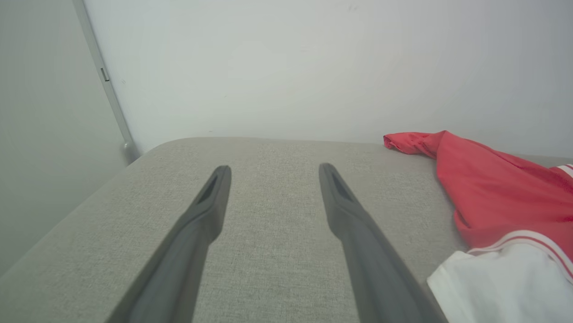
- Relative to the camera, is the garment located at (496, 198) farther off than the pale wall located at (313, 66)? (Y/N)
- N.
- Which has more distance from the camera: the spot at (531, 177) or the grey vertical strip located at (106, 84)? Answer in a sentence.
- Given the grey vertical strip located at (106, 84) and the spot at (531, 177), the farther one from the lens is the grey vertical strip located at (106, 84).
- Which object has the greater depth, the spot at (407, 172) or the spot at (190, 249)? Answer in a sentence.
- As for the spot at (407, 172) and the spot at (190, 249), the farther away is the spot at (407, 172).
